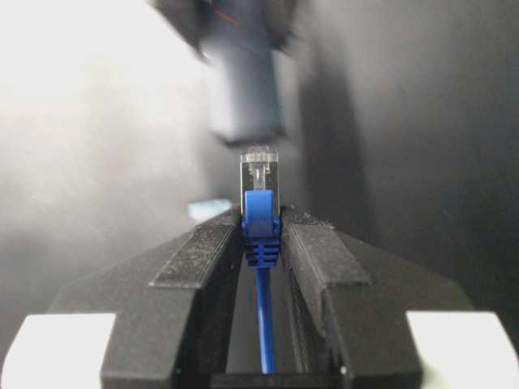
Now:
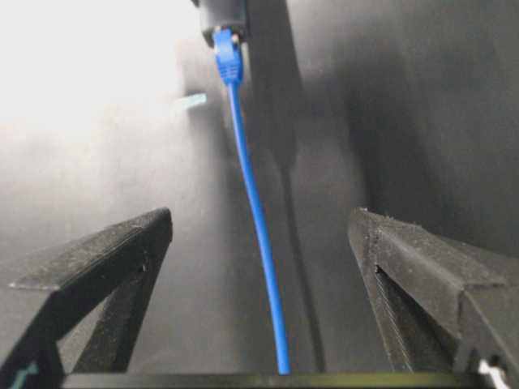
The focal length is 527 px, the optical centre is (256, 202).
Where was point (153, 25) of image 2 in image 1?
[152, 92]
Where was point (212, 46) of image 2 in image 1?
[230, 150]
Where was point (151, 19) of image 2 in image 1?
[149, 83]
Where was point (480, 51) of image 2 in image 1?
out of view
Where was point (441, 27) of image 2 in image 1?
out of view
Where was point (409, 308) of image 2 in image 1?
on the gripper
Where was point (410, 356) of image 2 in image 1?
on the gripper
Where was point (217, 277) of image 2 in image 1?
out of view
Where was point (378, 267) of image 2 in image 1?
on the gripper
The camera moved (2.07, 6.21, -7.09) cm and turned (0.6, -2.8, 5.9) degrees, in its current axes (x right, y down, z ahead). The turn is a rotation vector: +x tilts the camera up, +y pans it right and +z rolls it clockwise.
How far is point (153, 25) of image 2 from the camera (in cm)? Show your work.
In image 1: (152, 92)
Lens distortion: small
With the camera's turn undone = (152, 92) rotated by (-0.6, 2.8, -5.9) degrees = (168, 109)
Shift in y = 109 - 25 = 84 px
Pixels from centre = 109 - 202 = -93 px
Depth = (focal length * move down - pixels from centre * move ahead) / shift = (527 * 6.21 - (-93) * (-7.09)) / 84 = (3272.67 - 659.37) / 84 = 2613.3 / 84 = 31.1 cm
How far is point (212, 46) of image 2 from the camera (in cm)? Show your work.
In image 1: (230, 150)
Lens distortion: small
With the camera's turn undone = (230, 150) rotated by (-0.6, 2.8, -5.9) degrees = (251, 157)
Shift in y = 157 - 46 = 111 px
Pixels from centre = 157 - 202 = -45 px
Depth = (focal length * move down - pixels from centre * move ahead) / shift = (527 * 6.21 - (-45) * (-7.09)) / 111 = (3272.67 - 319.05) / 111 = 2953.62 / 111 = 26.6 cm
